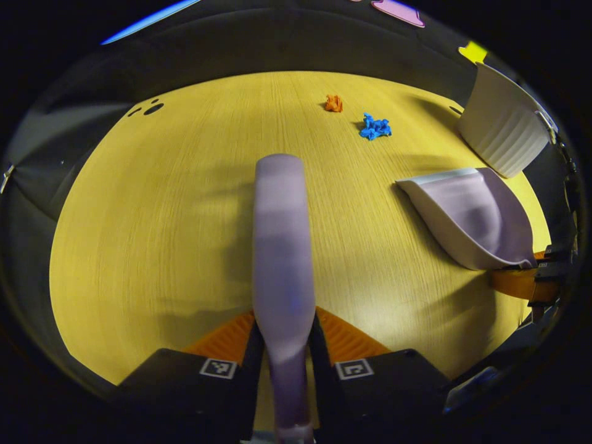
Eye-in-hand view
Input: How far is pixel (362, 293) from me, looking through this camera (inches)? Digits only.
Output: 5.9
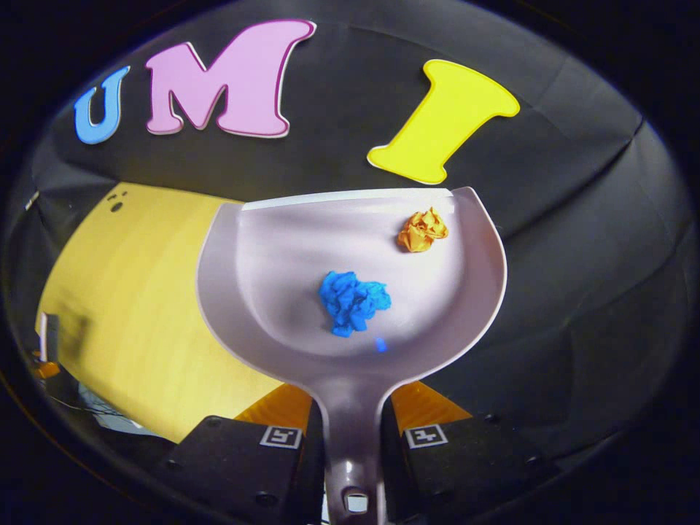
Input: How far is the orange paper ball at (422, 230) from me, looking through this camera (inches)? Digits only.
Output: 6.2
